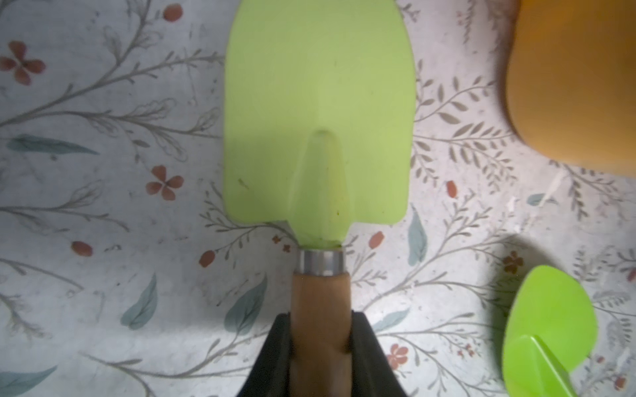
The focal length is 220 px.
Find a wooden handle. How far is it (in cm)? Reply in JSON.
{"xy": [321, 295], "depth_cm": 7.6}
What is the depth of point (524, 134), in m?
0.113
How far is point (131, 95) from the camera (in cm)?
8.9
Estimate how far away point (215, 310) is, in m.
0.105
